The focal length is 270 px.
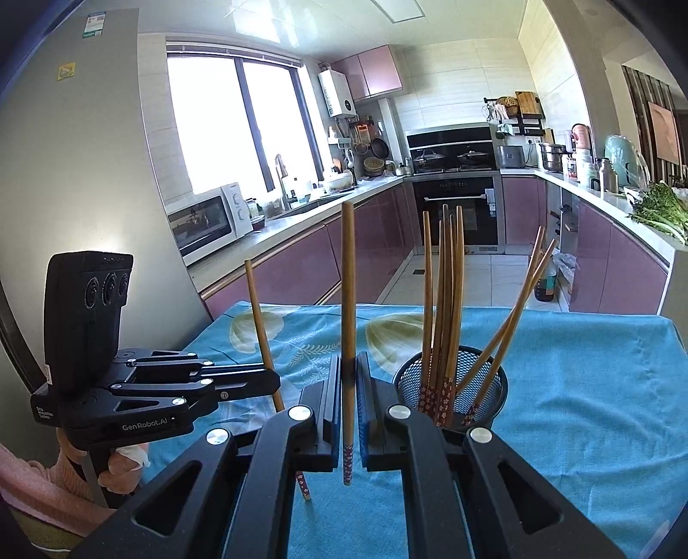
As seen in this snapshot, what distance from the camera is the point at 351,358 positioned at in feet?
0.380

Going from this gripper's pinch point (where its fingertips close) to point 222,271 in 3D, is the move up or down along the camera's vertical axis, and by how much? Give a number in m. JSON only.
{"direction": "up", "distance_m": 0.118}

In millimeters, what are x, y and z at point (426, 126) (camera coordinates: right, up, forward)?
(843, 1796, 2259)

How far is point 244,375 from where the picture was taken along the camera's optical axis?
15.3 centimetres

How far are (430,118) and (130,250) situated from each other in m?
2.832

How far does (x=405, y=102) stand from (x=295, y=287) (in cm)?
248.8

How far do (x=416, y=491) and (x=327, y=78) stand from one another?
110.92 inches

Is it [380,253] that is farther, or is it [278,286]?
[380,253]

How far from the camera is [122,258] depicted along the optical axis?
0.138m

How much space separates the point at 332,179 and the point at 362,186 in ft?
0.861

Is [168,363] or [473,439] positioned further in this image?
[168,363]

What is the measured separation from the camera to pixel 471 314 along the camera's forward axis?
0.364 meters

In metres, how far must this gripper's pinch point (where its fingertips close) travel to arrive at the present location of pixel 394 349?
0.249

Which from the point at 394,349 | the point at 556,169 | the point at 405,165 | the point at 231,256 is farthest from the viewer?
the point at 405,165

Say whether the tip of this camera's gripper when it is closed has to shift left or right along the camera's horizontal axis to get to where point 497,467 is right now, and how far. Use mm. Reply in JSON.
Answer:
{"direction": "right", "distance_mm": 39}

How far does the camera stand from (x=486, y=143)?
1924mm

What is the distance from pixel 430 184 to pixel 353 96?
50.49 inches

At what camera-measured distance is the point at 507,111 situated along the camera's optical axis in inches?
67.33

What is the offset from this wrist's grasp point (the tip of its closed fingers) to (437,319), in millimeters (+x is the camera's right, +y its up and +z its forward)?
(72, 19, 74)

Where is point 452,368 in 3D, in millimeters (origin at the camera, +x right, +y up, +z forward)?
(82, -55, 188)

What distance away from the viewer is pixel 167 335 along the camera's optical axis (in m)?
0.516

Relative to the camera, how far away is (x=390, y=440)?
0.071 meters

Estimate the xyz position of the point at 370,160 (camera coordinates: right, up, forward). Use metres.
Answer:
(0.258, 1.473, 2.553)

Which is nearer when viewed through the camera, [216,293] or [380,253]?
[216,293]

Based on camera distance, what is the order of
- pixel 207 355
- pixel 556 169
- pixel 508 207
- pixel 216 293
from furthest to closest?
pixel 508 207 > pixel 556 169 > pixel 216 293 > pixel 207 355

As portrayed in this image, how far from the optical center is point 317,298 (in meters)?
1.197

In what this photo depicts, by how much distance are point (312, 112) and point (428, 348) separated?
253.7 centimetres
